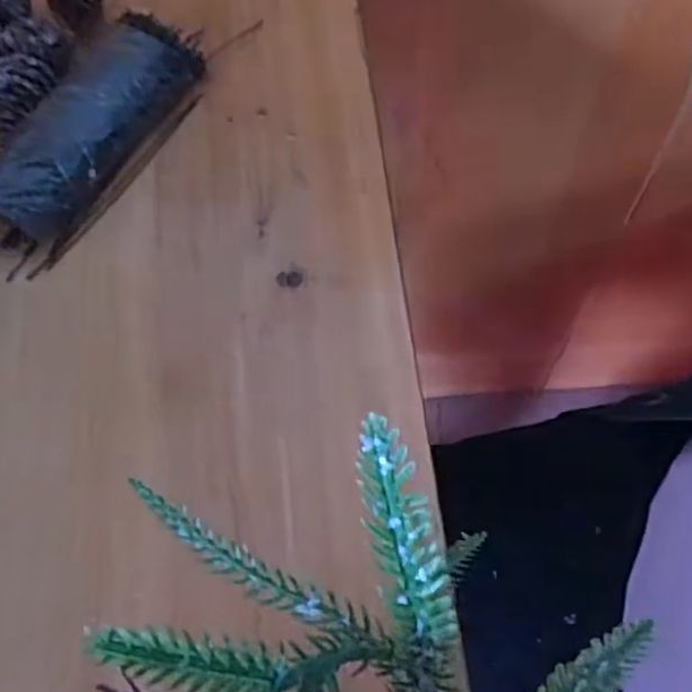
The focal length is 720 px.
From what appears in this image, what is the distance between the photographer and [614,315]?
2.758 ft

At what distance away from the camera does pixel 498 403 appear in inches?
39.74

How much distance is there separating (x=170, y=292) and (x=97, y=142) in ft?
0.220

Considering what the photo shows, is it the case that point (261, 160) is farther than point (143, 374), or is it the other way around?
point (261, 160)

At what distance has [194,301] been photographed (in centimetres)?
26.9

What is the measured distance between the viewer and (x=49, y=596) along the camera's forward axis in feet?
0.730

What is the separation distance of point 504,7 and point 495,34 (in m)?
0.023

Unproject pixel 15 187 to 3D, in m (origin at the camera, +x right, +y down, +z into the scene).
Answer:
(-0.120, -0.057, 0.265)

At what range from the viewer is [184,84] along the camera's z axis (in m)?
0.303

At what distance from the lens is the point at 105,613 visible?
0.217 meters

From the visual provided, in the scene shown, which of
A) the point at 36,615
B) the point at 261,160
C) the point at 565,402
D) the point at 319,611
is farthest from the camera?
the point at 565,402

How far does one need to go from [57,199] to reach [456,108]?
0.354m

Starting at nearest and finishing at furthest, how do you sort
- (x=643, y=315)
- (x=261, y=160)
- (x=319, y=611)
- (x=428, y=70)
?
(x=319, y=611), (x=261, y=160), (x=428, y=70), (x=643, y=315)

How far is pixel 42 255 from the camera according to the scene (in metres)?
0.275

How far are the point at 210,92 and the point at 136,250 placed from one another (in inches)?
3.19

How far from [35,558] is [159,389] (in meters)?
0.067

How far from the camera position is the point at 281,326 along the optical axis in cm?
26.2

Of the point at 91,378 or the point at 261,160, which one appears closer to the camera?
the point at 91,378

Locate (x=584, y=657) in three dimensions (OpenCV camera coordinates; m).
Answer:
(0.056, 0.073, 0.166)

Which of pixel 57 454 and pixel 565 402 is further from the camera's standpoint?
pixel 565 402

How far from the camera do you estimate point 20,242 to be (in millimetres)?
276

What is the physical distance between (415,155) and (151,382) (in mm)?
394

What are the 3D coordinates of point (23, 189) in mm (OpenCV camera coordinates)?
(-117, -57, 265)
